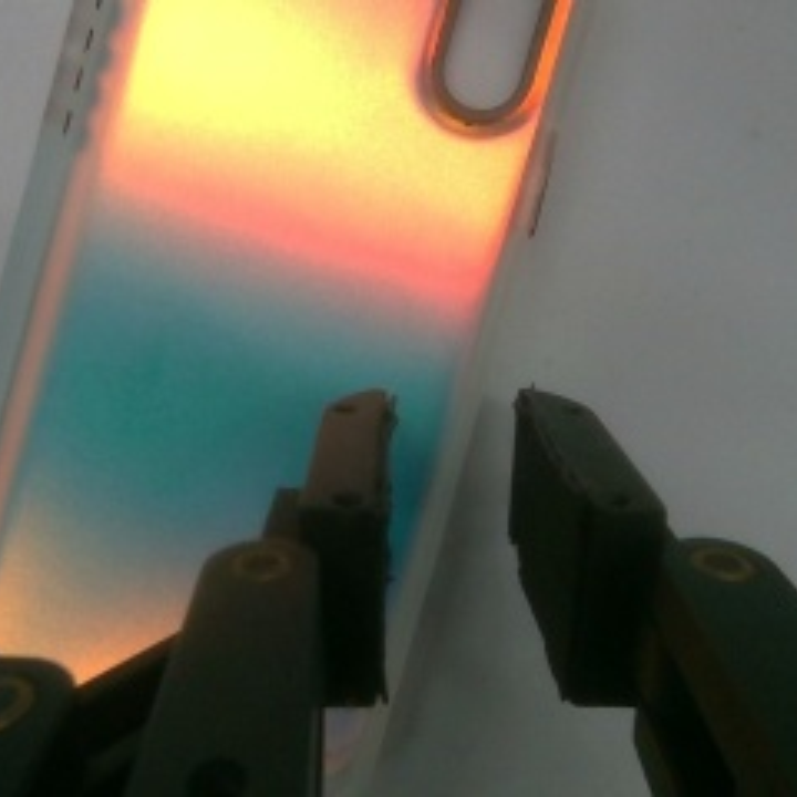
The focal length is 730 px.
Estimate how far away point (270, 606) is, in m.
0.061
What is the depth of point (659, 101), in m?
0.123
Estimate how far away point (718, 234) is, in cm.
12.5
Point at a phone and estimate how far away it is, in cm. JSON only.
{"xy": [283, 200], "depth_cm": 12.4}
